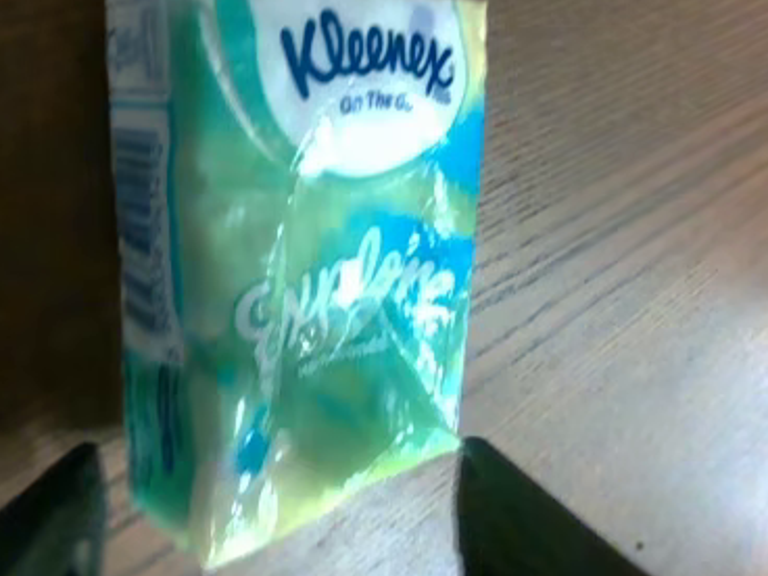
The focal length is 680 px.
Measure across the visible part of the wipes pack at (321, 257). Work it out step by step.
Real size: about 5.2 cm
Edges: (122, 257), (470, 257)
Apparent size = 470 - 122 = 348 px
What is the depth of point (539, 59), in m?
0.15
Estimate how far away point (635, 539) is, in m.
0.24
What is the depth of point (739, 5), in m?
0.20
